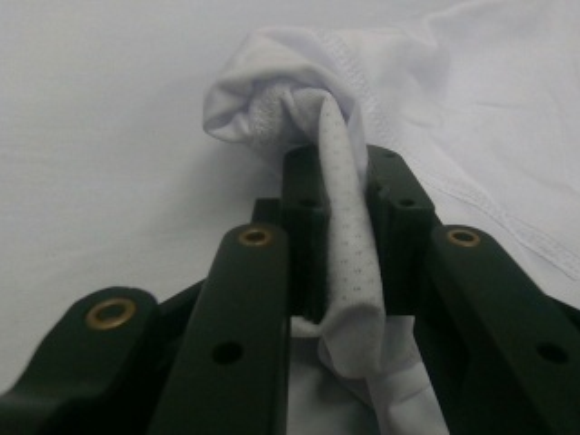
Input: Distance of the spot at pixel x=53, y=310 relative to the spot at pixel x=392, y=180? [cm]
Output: about 8.0 cm
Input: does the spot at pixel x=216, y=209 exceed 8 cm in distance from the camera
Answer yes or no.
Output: yes
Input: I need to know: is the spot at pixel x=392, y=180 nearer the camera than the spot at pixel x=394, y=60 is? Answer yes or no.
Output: yes
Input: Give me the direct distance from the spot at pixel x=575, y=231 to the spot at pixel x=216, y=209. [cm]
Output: about 10.0 cm
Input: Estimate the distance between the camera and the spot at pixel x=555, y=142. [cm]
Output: about 12.4 cm
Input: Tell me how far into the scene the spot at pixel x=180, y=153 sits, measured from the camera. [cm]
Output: about 11.2 cm
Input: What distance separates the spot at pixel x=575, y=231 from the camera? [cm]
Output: about 10.6 cm
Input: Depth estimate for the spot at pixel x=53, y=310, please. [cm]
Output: about 9.0 cm
